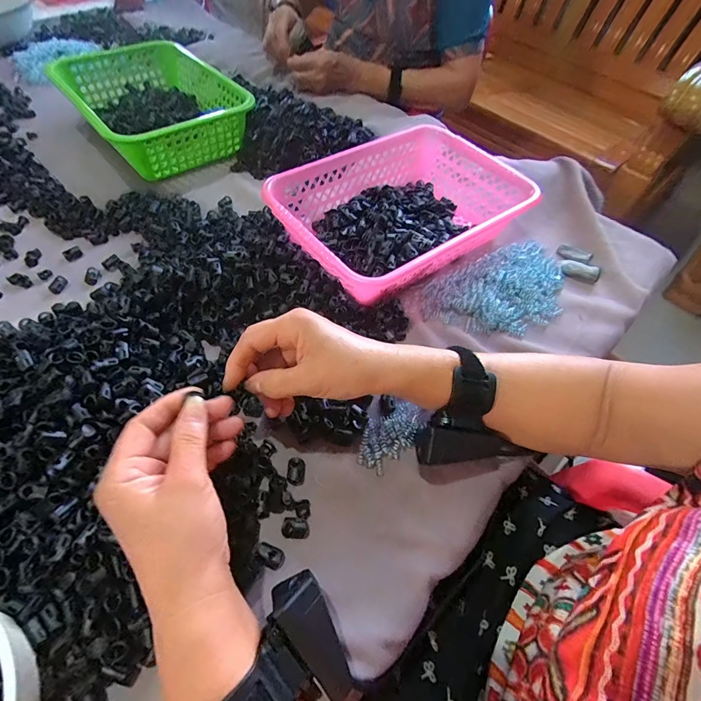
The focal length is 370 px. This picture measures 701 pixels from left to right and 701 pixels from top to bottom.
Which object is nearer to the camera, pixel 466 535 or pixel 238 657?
pixel 238 657

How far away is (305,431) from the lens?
0.35 meters

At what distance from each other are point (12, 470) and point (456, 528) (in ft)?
1.15

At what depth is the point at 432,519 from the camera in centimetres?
31.2

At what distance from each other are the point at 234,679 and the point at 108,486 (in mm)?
126

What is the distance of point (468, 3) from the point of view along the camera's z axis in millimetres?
818

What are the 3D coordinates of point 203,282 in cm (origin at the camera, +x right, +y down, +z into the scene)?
(-15.8, -7.3, 40.2)

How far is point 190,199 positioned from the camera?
1.781ft

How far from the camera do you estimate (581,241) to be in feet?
1.79

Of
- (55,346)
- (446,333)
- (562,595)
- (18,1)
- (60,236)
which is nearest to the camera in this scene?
(562,595)

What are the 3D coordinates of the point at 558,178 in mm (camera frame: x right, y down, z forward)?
(336, -278, 605)

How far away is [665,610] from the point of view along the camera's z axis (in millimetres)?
192

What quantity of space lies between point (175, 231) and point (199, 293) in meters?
0.14

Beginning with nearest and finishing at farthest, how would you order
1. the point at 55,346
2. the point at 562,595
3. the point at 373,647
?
the point at 373,647 → the point at 562,595 → the point at 55,346

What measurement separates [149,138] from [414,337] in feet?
1.47

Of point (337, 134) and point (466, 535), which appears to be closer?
point (466, 535)

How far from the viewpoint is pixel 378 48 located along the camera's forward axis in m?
0.85

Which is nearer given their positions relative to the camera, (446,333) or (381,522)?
(381,522)

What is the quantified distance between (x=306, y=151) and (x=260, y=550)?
1.818ft

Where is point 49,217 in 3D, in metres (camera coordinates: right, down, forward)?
(-0.396, -0.175, 0.493)

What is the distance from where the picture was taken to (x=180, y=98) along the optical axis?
673 millimetres

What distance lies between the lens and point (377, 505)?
317mm

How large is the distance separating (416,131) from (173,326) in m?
0.44
